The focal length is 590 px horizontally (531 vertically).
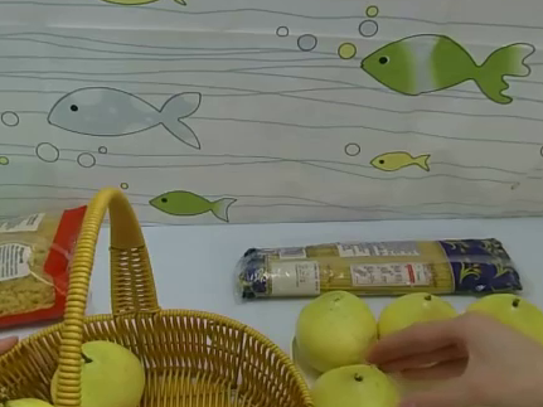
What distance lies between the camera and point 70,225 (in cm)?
64.8

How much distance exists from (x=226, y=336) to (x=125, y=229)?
0.474 feet

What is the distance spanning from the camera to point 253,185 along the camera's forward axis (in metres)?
0.696

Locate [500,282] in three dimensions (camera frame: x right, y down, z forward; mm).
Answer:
(237, 91, 635)

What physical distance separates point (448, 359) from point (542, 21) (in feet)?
1.234

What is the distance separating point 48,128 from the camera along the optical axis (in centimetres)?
63.3

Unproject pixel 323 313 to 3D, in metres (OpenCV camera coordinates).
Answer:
(0.043, 0.105, 0.511)

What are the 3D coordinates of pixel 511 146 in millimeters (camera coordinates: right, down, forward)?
(265, -70, 675)

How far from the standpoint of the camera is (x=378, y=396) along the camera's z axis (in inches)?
17.44

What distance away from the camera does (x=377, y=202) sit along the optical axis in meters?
0.714

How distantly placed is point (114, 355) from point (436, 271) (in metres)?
0.345

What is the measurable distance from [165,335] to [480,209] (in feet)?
1.410

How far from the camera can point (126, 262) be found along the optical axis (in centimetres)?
46.5

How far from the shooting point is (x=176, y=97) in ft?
2.068

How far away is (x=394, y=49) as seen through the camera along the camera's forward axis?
609 millimetres

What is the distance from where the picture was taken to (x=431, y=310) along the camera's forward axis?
515 millimetres

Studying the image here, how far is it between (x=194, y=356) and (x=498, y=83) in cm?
43.7

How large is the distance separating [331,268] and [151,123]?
261 mm
